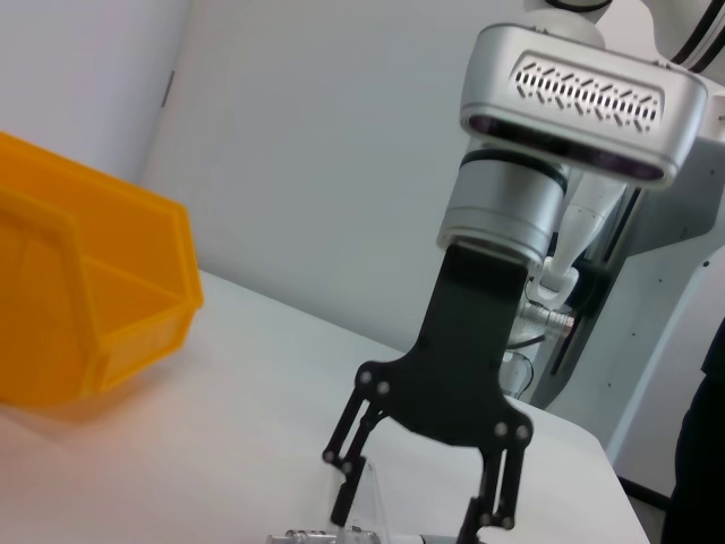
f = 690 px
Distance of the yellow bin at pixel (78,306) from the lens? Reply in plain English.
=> 36.9 cm or so.
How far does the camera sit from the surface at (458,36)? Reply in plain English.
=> Approximately 76.4 cm.
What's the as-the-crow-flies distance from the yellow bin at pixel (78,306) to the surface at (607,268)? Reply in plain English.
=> Close to 182.8 cm.
